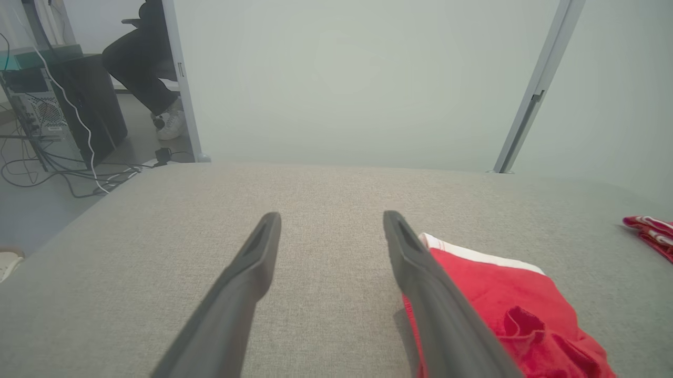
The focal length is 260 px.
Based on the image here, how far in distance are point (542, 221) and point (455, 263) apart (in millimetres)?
260

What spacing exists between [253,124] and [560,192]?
0.77m

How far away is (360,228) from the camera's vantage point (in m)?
0.34

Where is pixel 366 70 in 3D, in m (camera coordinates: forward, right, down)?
(0.702, 0.083, -0.357)

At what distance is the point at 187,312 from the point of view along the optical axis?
9.12 inches

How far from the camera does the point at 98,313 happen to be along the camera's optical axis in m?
0.23

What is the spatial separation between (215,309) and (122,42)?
1883mm

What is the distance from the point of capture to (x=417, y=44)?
67.1 centimetres

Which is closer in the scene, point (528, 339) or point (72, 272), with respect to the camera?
point (528, 339)

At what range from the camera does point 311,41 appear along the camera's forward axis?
0.66 m

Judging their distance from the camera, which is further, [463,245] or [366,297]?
[463,245]

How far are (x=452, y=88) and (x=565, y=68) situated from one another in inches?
12.85

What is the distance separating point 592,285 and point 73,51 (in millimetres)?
1871

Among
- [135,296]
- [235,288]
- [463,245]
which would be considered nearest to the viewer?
[235,288]

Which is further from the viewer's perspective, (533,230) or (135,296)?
(533,230)

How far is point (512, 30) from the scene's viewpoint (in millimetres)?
654

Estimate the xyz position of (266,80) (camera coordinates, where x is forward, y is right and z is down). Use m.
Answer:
(0.712, -0.193, -0.335)

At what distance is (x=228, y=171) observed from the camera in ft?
1.56

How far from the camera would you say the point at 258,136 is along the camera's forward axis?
0.80 meters

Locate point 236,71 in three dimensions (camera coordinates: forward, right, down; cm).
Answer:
(69.9, -27.2, -35.3)

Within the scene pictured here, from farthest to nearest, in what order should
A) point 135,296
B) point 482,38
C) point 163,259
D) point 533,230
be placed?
1. point 482,38
2. point 533,230
3. point 163,259
4. point 135,296

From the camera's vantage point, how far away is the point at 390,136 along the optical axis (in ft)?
2.65

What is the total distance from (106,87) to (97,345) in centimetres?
177.0
